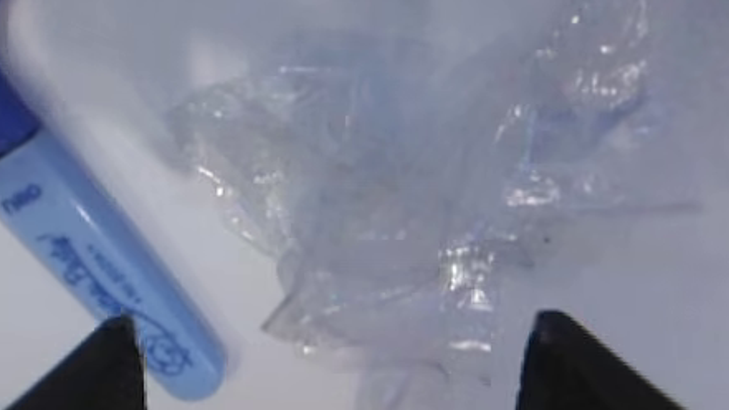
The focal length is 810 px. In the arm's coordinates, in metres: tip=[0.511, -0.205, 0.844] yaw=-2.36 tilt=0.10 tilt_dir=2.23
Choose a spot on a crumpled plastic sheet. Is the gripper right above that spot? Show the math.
Crumpled plastic sheet: pixel (415, 250)
Where the gripper would land: (326, 170)
Error right in the picture ≈ 0.019 m
Error up in the picture ≈ -0.019 m
Picture right, in the arm's axes = (cos(yaw), sin(yaw)) = (cos(-2.36), sin(-2.36)) = (-0.710, -0.704)
Picture up, in the arm's axes = (-sin(yaw), cos(yaw)) = (0.704, -0.710)
Move = error right × picture right + error up × picture up = 0.019 × (-0.710, -0.704) + (-0.019) × (0.704, -0.710) = (-0.027, 0.000) m
New position = tip + move = (0.511, -0.205) + (-0.027, 0.000) = (0.484, -0.205) m
Distance to move = √((-0.027)² + 0.000²) = 0.027 m
Lined up (within 0.02 m)? 0.027 ≥ 0.02, so no
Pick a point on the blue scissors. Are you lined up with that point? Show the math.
Blue scissors: pixel (4, 167)
Where the gripper would land: (326, 170)
Error right in the picture ≈ -0.062 m
Error up in the picture ≈ 0.005 m
Picture right, in the arm's axes = (cos(yaw), sin(yaw)) = (cos(-2.36), sin(-2.36)) = (-0.710, -0.704)
Picture up, in the arm's axes = (-sin(yaw), cos(yaw)) = (0.704, -0.710)
Move = error right × picture right + error up × picture up = -0.062 × (-0.710, -0.704) + 0.005 × (0.704, -0.710) = (0.048, 0.040) m
New position = tip + move = (0.511, -0.205) + (0.048, 0.040) = (0.559, -0.165) m
Distance to move = √(0.048² + 0.040²) = 0.062 m
Lined up (within 0.02 m)? 0.062 ≥ 0.02, so no
